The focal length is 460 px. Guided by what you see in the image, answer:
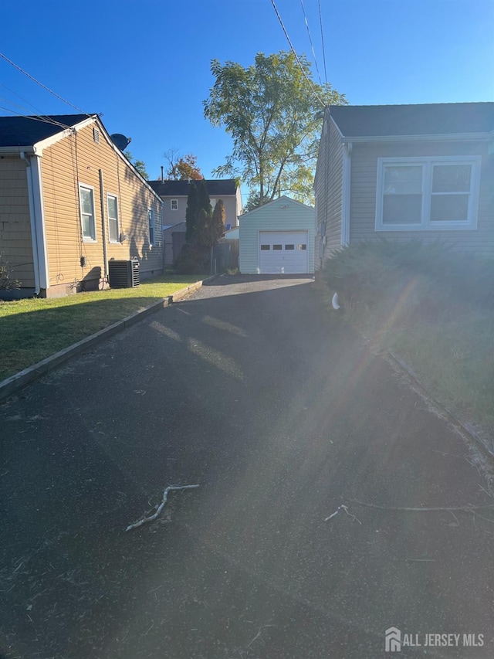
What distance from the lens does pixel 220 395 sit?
16.3ft

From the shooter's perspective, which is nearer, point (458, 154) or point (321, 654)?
point (321, 654)

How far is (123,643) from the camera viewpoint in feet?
6.33

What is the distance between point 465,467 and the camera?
3.32m

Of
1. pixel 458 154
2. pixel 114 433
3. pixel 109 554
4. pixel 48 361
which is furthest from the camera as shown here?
pixel 458 154

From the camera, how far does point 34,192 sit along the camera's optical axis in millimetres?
11352

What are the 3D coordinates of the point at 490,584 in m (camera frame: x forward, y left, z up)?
(2.21, -1.16, -1.22)

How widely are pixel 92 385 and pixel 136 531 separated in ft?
9.65

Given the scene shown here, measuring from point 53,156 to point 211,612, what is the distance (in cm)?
1260

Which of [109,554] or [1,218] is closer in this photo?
[109,554]

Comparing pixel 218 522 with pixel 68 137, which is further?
pixel 68 137

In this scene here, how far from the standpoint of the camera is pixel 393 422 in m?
4.14

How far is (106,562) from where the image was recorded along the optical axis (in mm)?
2396

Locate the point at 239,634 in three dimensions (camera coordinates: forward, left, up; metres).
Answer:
(1.97, 0.03, -1.30)

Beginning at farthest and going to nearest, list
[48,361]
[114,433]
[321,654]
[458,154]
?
[458,154] > [48,361] > [114,433] > [321,654]

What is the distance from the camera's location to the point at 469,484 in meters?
3.10

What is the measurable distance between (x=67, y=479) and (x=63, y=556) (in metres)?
0.84

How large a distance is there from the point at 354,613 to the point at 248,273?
76.4ft

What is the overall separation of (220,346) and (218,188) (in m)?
35.5

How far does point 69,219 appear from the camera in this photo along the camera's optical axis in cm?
1306

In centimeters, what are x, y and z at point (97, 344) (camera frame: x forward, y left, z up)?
(716, 232, -24)

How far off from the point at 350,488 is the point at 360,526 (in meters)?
0.41

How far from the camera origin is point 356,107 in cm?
1436
